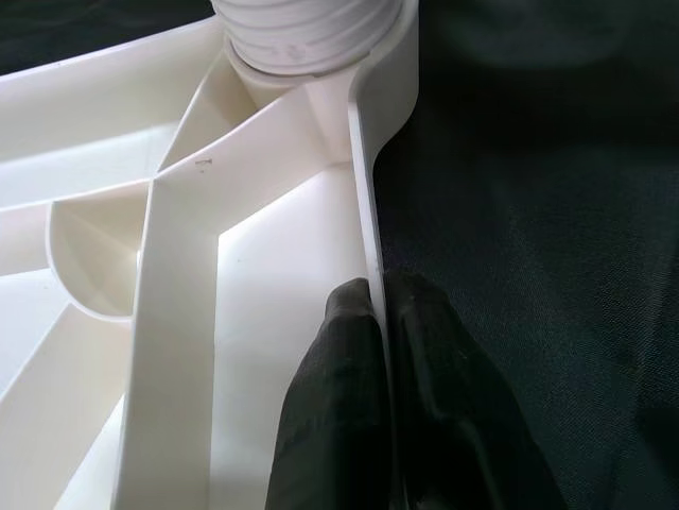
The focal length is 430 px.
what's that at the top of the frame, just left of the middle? It's a white ridged cylinder that looks like a screw thread.
Which is at less depth: the spot at pixel (x=110, y=148) or the spot at pixel (x=290, y=44)? The spot at pixel (x=290, y=44)
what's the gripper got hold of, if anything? It's pinching the thin edge wall of a white plastic part.
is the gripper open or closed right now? It's closed, apart from the thin wall between its fingers.
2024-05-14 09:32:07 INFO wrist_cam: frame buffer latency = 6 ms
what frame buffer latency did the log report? 6 ms
